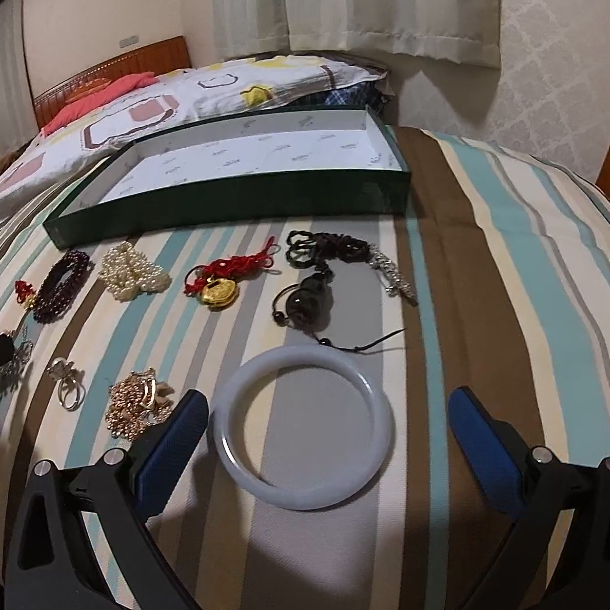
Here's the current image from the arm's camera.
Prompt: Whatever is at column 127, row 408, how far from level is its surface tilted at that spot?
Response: Approx. 8°.

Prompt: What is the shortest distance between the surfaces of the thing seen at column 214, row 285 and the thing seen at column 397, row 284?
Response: Approx. 5 cm.

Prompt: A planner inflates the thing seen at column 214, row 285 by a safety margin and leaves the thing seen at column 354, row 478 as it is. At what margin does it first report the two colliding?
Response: Approx. 4 cm.

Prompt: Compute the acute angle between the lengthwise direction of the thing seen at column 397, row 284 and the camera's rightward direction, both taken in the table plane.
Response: Approx. 64°.

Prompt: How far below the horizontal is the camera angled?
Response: Approx. 50°.

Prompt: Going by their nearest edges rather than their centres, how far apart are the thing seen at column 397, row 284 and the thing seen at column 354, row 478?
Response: Approx. 4 cm.

